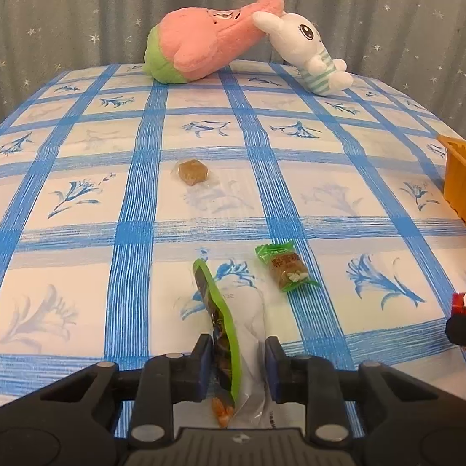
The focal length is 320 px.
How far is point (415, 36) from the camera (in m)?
0.582
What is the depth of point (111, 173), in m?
0.265
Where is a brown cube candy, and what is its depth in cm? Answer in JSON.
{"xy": [193, 172], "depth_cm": 26.1}
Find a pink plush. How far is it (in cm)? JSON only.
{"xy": [200, 41], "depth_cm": 35.6}
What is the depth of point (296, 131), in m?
0.348
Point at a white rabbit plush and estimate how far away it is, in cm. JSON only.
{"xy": [294, 37], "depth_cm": 36.7}
